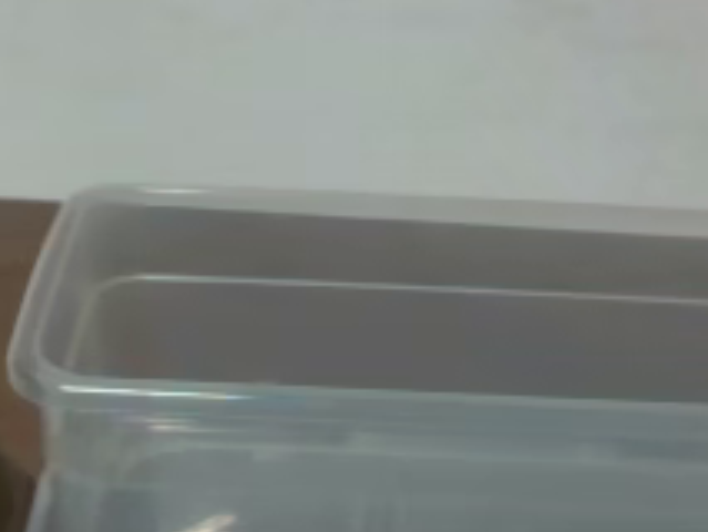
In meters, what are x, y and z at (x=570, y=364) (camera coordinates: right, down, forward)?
(0.080, 0.037, 0.412)

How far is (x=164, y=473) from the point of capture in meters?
0.27

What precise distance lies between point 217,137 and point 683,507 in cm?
37.2

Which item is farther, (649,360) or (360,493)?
(649,360)

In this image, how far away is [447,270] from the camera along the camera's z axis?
1.285 ft

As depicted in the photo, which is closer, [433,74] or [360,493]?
[360,493]

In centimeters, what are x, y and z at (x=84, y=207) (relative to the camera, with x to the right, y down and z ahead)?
(-9.0, -1.9, 35.4)

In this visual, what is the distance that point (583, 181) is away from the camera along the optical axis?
25.06 inches

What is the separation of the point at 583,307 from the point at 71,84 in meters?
0.32

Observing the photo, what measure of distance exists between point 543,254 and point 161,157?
28.4 cm

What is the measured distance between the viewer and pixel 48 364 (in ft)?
0.87

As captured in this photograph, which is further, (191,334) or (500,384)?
(500,384)

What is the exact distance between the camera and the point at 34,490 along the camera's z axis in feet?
1.21

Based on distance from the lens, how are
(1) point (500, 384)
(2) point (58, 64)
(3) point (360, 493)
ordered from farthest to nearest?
1. (2) point (58, 64)
2. (1) point (500, 384)
3. (3) point (360, 493)

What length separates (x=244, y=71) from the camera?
593 millimetres

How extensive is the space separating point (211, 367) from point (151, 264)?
0.04 m

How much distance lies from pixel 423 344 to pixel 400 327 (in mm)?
11

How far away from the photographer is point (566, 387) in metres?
0.41

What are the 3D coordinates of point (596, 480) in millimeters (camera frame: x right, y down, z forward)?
(64, 58, 294)

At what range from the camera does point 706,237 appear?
39.8 cm

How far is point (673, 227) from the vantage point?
15.73 inches

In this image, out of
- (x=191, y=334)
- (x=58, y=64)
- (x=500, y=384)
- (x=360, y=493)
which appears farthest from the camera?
(x=58, y=64)

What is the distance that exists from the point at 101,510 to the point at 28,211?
0.35 meters
